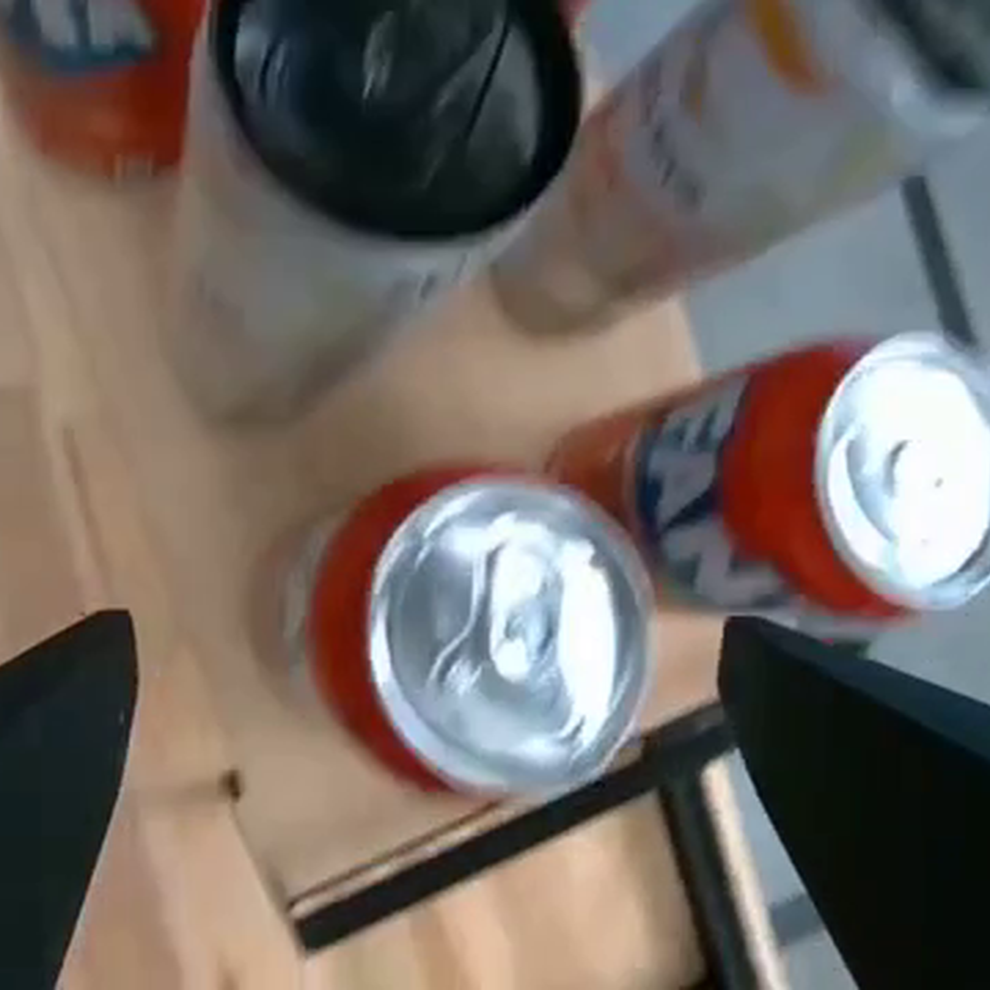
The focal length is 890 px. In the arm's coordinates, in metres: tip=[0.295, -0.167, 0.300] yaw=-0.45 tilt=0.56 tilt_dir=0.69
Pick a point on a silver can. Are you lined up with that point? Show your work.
Silver can: at (463, 622)
Where the gripper would land: (355, 640)
Error right in the picture: about 0.017 m
Error up in the picture: about 0.003 m
Picture right, in the arm's axes = (cos(yaw), sin(yaw)) = (cos(-0.45), sin(-0.45)) = (0.900, -0.435)
Picture up, in the arm's axes = (-sin(yaw), cos(yaw)) = (0.435, 0.900)
Move = error right * picture right + error up * picture up = 0.017 * (0.900, -0.435) + 0.003 * (0.435, 0.900) = (0.017, -0.005) m
Goal = tip + move = (0.295, -0.167) + (0.017, -0.005) = (0.312, -0.172) m
Distance to move = sqrt(0.017^2 + (-0.005)^2) = 0.018 m
Lined up (within 0.02 m)? 0.018 < 0.02, so yes
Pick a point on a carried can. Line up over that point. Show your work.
Carried can: at (798, 97)
Where the gripper would land: (355, 640)
Error right in the picture: about 0.078 m
Error up in the picture: about 0.100 m
Picture right, in the arm's axes = (cos(yaw), sin(yaw)) = (cos(-0.45), sin(-0.45)) = (0.900, -0.435)
Picture up, in the arm's axes = (-sin(yaw), cos(yaw)) = (0.435, 0.900)
Move = error right * picture right + error up * picture up = 0.078 * (0.900, -0.435) + 0.100 * (0.435, 0.900) = (0.114, 0.056) m
Goal = tip + move = (0.295, -0.167) + (0.114, 0.056) = (0.409, -0.111) m
Distance to move = sqrt(0.114^2 + 0.056^2) = 0.127 m
Lined up to begin with (within 0.02 m)? 0.127 >= 0.02, so no
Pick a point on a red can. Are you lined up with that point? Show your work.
Red can: at (89, 53)
Where the gripper would land: (355, 640)
Error right in the picture: about -0.052 m
Error up in the picture: about 0.125 m
Picture right, in the arm's axes = (cos(yaw), sin(yaw)) = (cos(-0.45), sin(-0.45)) = (0.900, -0.435)
Picture up, in the arm's axes = (-sin(yaw), cos(yaw)) = (0.435, 0.900)
Move = error right * picture right + error up * picture up = -0.052 * (0.900, -0.435) + 0.125 * (0.435, 0.900) = (0.008, 0.135) m
Goal = tip + move = (0.295, -0.167) + (0.008, 0.135) = (0.303, -0.032) m
Distance to move = sqrt(0.008^2 + 0.135^2) = 0.135 m
Lined up (within 0.02 m)? 0.135 >= 0.02, so no
